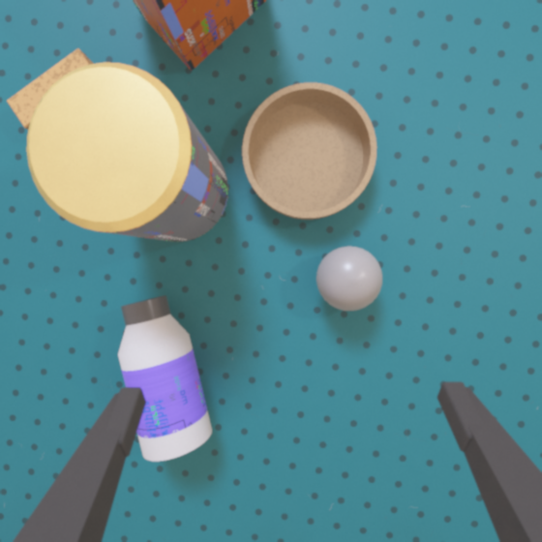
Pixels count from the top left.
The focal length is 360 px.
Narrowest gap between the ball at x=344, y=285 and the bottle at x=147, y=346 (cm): 9.4
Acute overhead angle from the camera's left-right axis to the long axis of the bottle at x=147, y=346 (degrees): 77
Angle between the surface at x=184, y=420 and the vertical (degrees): 51
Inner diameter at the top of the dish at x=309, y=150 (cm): 8.1
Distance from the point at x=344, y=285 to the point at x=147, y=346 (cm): 12.7
